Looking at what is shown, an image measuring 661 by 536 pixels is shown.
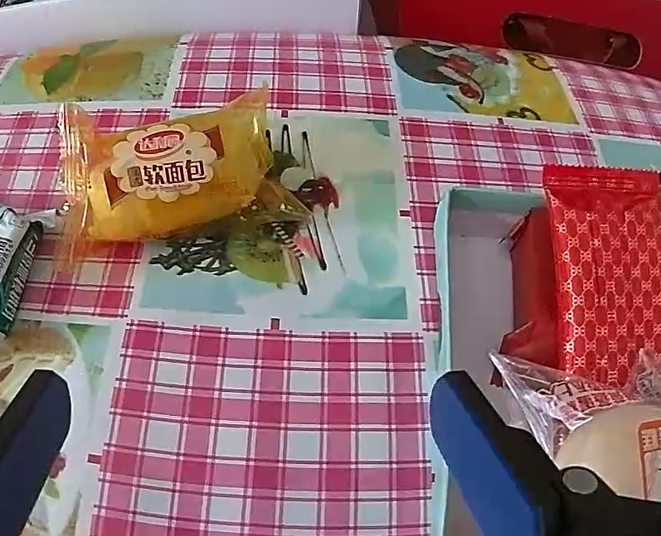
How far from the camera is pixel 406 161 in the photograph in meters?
0.259

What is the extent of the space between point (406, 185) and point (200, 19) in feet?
0.607

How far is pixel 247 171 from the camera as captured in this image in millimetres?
205

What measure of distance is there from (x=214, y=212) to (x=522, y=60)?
238mm

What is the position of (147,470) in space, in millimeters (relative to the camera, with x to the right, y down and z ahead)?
(-66, 77, 171)

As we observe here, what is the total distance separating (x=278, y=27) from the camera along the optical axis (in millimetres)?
318

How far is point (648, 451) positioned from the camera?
112 mm

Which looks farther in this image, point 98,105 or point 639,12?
point 639,12

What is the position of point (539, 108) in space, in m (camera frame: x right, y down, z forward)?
(0.132, -0.094, 0.285)

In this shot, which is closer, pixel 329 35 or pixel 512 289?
pixel 512 289

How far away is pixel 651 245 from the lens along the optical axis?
0.181 meters

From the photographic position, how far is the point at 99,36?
30.5cm

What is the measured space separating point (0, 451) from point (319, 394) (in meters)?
0.137

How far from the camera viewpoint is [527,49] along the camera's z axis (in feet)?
1.264

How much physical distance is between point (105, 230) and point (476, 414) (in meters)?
0.164

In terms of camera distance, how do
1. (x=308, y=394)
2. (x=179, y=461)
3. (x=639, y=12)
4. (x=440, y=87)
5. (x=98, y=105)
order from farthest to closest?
(x=639, y=12), (x=440, y=87), (x=98, y=105), (x=308, y=394), (x=179, y=461)

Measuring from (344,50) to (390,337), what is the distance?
18.4 cm

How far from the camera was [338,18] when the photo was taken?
31.9 cm

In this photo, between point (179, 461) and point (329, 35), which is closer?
point (179, 461)

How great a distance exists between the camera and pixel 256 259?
0.742ft

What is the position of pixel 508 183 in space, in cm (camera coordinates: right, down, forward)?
(9.6, -4.3, 25.9)

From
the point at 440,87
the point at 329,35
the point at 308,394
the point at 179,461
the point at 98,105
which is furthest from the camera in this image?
the point at 329,35

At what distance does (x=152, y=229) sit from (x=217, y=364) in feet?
0.208
